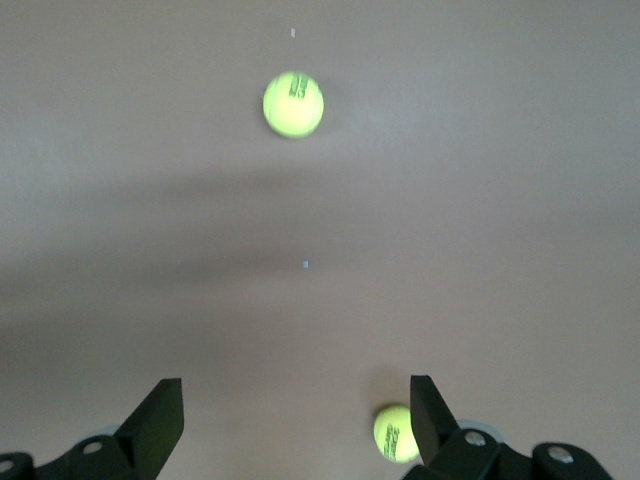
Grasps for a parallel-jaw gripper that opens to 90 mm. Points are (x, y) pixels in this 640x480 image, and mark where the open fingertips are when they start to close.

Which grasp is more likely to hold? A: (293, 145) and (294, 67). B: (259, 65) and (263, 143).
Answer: A

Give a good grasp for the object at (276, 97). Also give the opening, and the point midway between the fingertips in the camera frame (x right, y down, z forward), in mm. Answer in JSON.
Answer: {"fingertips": [[257, 119], [330, 94]], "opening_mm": 88, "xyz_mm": [-33, -153, 441]}

